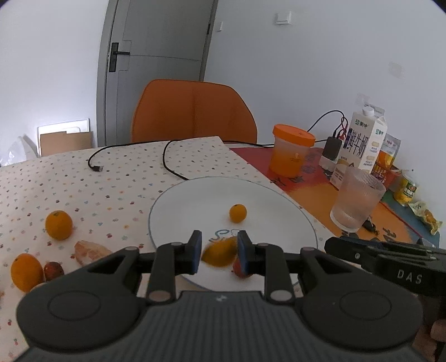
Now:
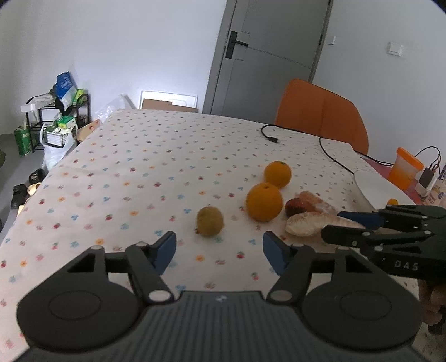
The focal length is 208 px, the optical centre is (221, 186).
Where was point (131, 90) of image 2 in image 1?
[27, 129]
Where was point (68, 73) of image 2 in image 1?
out of view
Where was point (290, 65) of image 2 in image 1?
[177, 63]
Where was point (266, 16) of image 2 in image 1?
[147, 19]
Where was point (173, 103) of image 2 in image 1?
[67, 132]
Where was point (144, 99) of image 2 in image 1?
[41, 135]
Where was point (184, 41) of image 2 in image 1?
[68, 65]
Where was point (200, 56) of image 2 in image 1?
[85, 77]
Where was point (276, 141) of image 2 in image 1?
[98, 169]
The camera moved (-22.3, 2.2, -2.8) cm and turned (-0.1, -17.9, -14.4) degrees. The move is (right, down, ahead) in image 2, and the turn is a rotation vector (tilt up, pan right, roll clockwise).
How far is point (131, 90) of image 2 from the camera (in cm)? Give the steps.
In image 1: (27, 129)
Lens distortion: too large to triangulate
Depth by eye ≈ 144.7 cm
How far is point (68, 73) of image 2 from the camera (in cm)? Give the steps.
In image 1: out of view, so can't triangulate
Depth by eye ≈ 118.0 cm
